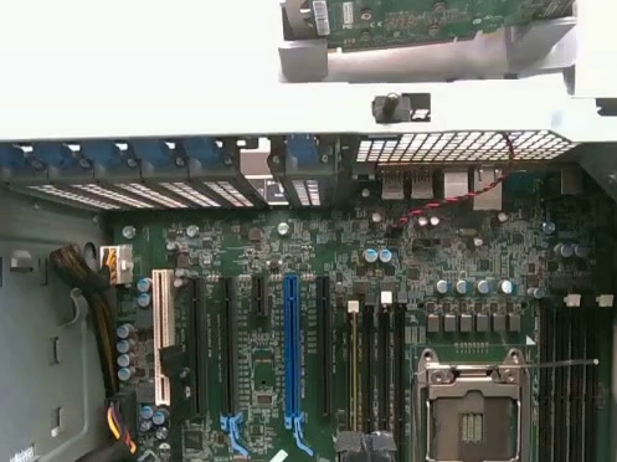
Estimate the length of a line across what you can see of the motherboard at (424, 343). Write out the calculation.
Physical size ~ 31.3 cm
Edges: (118, 358), (601, 335)
Size in the image = sqrt((601 - 118)**2 + (358 - 335)**2) = 484 px
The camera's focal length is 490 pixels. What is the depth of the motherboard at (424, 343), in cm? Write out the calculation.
Depth = focal length * physical size / size in the image = 490 * 31.3 / 484 = 31.7 cm
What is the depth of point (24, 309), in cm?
23.7
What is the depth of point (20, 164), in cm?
20.5
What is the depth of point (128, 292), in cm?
32.0
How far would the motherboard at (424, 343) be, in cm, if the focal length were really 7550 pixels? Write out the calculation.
Depth = focal length * physical size / size in the image = 7550 * 31.3 / 484 = 488.3 cm
